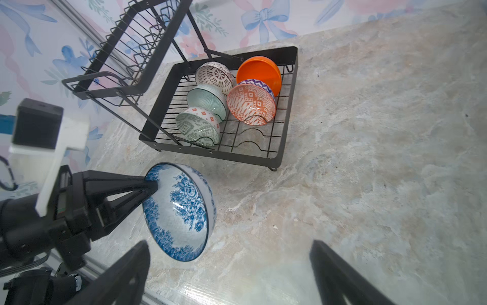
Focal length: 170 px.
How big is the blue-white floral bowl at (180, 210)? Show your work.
Physical size ≈ 11.8 cm
Edges: (174, 258), (184, 165)
Size in pixels = √((184 - 174)² + (258 - 165)²) = 94 px
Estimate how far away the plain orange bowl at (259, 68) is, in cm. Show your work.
Physical size ≈ 10.2 cm
Edges: (240, 66), (281, 80)
Size in pixels = √((281 - 240)² + (80 - 66)²) = 43 px
Depth = focal length × physical size / size in pixels = 170 × 10.2 / 43 = 40.3 cm
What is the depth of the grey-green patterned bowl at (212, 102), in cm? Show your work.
Physical size ≈ 9.9 cm
Edges: (191, 89), (225, 109)
Size in pixels = √((225 - 191)² + (109 - 89)²) = 39 px
Depth = focal length × physical size / size in pixels = 170 × 9.9 / 39 = 43.2 cm
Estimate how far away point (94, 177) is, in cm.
19.7
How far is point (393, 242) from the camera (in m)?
0.270
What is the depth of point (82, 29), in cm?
67.1
